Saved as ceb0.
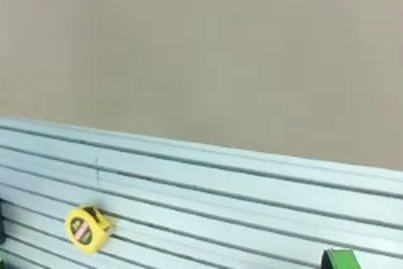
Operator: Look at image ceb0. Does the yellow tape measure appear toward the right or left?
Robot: left
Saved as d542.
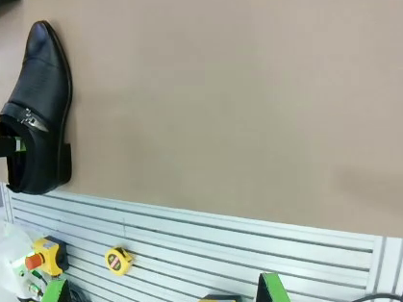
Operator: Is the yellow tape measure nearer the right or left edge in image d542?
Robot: left
